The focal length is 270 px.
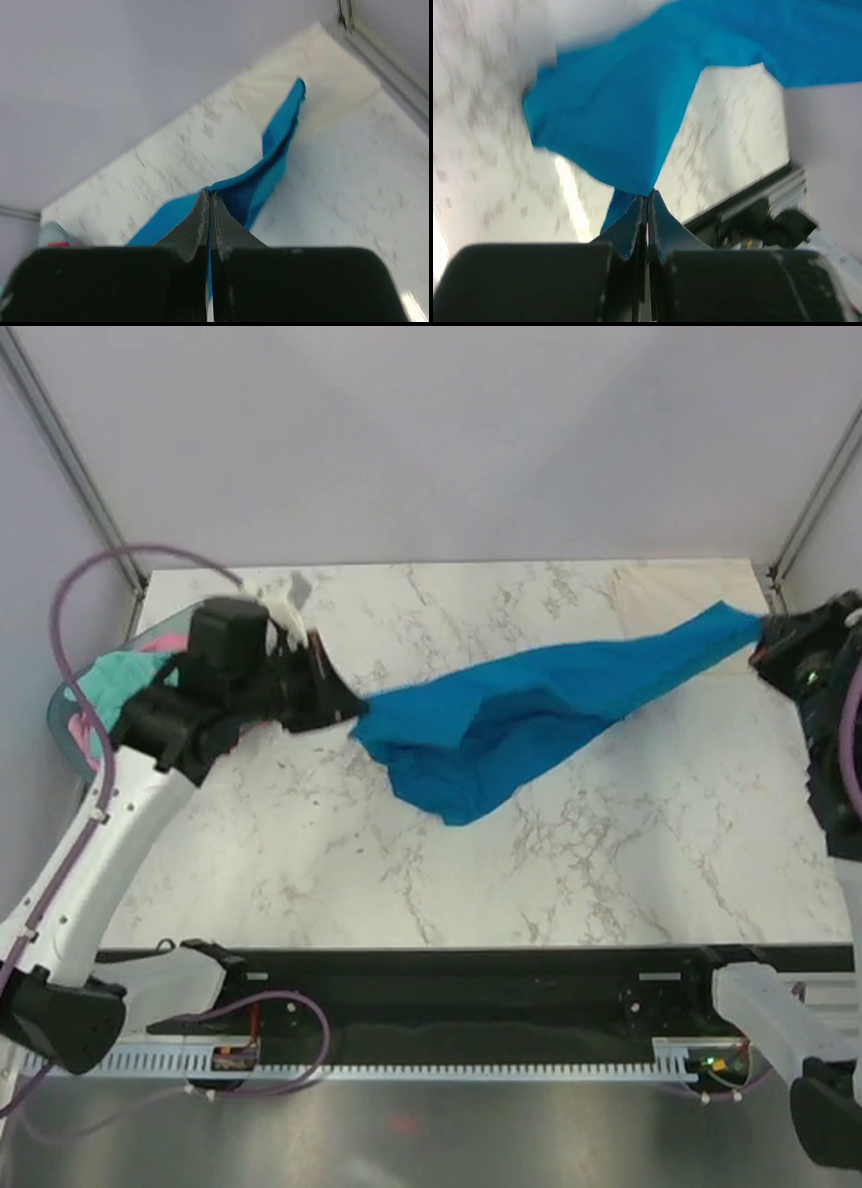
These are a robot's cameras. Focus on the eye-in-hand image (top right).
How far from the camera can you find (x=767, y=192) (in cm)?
69.7

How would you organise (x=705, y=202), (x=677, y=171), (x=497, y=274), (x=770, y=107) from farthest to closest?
(x=770, y=107) → (x=705, y=202) → (x=677, y=171) → (x=497, y=274)

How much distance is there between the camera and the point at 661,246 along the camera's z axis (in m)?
0.074

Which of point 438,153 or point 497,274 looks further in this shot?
point 438,153

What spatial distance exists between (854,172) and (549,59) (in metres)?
0.782

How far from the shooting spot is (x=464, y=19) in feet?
1.053

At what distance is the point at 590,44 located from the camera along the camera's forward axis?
40.7cm

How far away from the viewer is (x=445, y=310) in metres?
0.029

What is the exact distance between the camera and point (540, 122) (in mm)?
330

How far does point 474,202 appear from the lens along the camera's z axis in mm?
337

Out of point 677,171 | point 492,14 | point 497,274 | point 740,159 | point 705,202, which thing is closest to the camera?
point 497,274

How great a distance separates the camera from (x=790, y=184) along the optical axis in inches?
30.05

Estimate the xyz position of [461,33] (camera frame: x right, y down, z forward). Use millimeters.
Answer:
(-224, -153, 321)

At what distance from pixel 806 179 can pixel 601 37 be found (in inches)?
28.60

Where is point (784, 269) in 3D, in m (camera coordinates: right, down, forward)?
(0.016, 0.013, 0.032)

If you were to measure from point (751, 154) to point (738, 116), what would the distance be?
0.344 feet

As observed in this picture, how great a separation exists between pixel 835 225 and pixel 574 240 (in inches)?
30.29

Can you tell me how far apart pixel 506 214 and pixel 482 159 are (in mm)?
79

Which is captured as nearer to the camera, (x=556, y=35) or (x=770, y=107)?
(x=556, y=35)

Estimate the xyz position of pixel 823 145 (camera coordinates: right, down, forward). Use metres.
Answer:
(0.495, -0.043, 0.740)

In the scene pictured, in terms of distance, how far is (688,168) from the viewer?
0.538m

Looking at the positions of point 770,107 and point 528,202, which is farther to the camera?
point 770,107

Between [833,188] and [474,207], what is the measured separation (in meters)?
0.862
